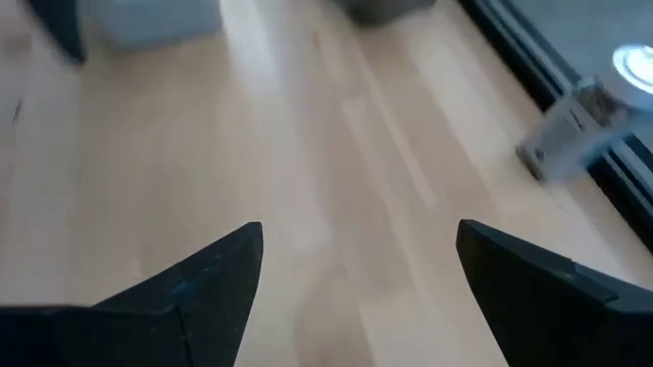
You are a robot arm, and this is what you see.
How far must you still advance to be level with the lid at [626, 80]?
roughly 123 millimeters
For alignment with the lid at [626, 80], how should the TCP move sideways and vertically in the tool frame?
right: 178 millimeters, up: 44 millimeters
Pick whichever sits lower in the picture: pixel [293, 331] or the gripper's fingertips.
pixel [293, 331]
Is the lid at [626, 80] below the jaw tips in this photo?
no
